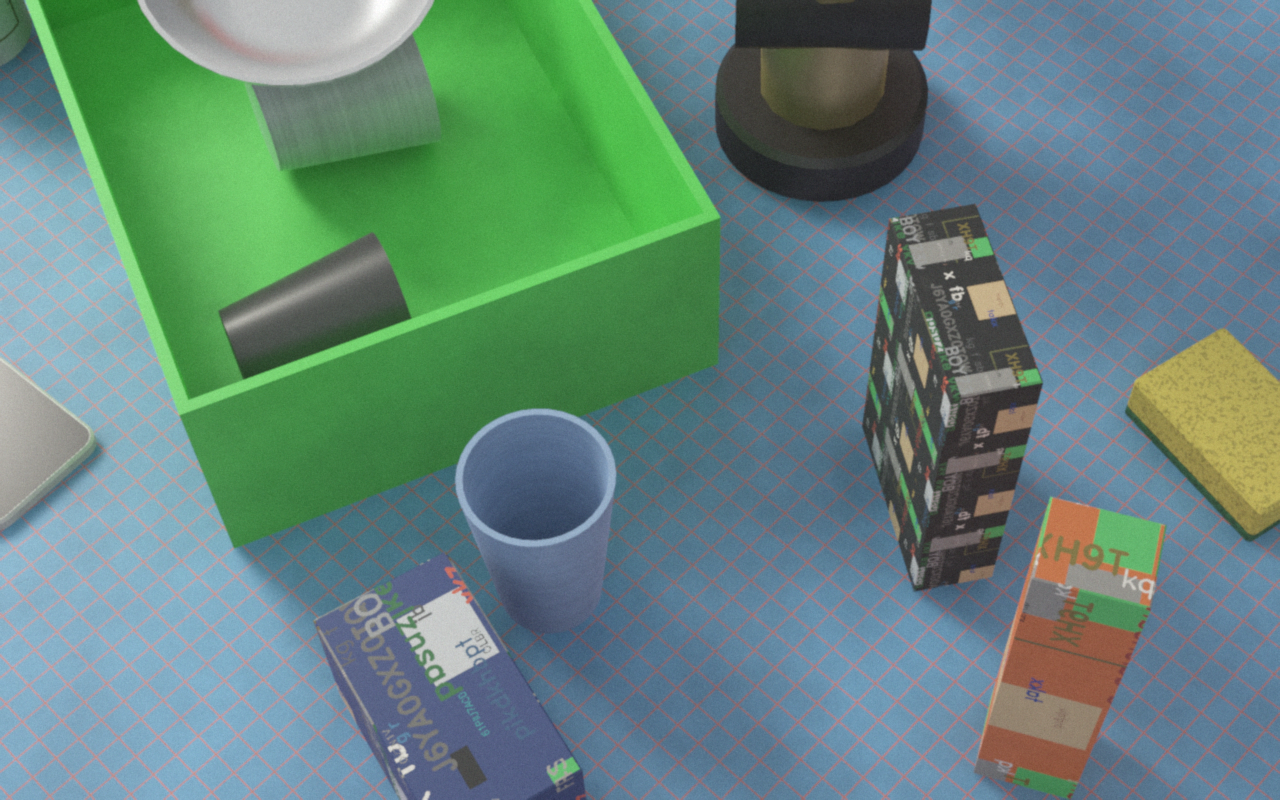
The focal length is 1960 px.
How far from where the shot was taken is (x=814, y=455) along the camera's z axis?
97.2cm

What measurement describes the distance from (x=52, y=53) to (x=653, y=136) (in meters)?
0.303

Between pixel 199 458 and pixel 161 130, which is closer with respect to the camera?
pixel 199 458

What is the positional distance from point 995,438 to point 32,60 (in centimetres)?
62.7

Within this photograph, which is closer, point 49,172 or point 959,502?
point 959,502

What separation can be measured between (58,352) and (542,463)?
0.292 meters

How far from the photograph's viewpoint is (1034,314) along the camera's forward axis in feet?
3.333

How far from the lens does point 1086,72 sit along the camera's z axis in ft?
3.632

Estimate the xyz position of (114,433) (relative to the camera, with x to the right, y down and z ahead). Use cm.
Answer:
(-26.6, 1.7, 99.0)

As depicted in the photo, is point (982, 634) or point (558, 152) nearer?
point (982, 634)

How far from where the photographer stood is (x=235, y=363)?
3.308 feet

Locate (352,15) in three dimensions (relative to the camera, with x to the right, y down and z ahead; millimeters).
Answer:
(-151, -202, 1029)

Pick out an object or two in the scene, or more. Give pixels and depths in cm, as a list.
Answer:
- cup [350, 113]: 102.3 cm
- box [947, 395]: 79.5 cm

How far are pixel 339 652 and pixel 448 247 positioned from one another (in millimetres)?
285

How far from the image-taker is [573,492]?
0.905 meters

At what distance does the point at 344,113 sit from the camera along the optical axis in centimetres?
102.3

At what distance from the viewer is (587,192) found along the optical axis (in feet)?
3.492

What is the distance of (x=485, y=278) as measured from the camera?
1.034 meters
